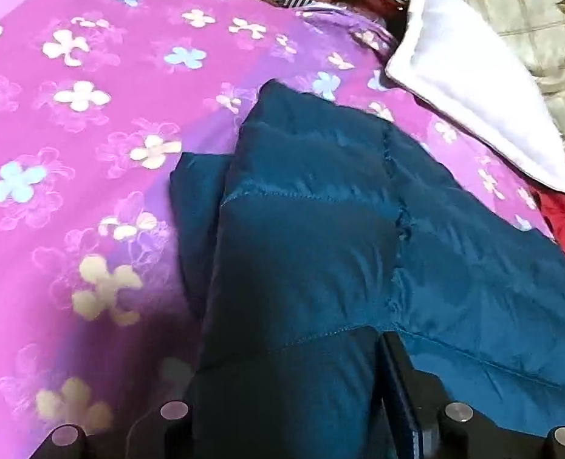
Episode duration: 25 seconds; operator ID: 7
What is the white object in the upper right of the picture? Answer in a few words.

A white pillow or cushion

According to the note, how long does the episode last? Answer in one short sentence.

The episode lasts 25 seconds.

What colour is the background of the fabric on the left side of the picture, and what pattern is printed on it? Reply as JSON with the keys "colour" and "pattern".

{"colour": "pink", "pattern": "flowers"}

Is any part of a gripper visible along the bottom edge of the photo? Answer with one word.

Yes

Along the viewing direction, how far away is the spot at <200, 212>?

About 0.227 meters.

